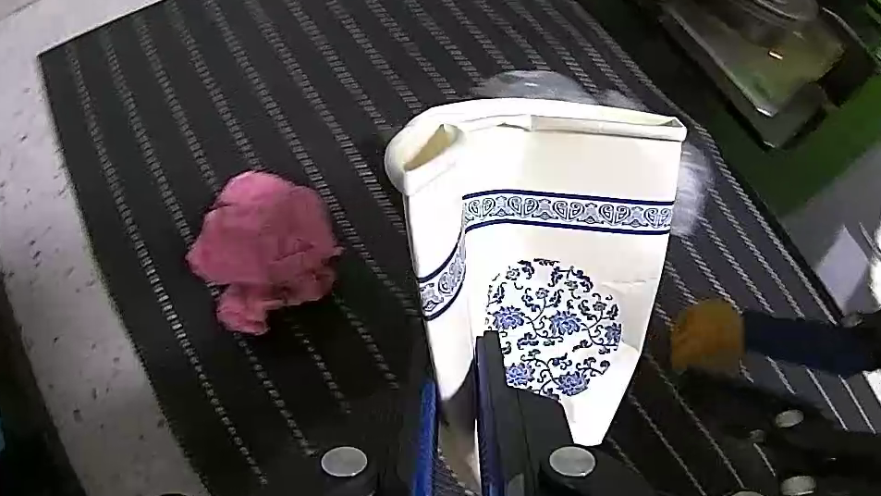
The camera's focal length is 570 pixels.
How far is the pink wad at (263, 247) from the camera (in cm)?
19.9
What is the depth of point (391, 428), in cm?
8.8
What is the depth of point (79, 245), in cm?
19.8
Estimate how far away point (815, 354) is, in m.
0.174
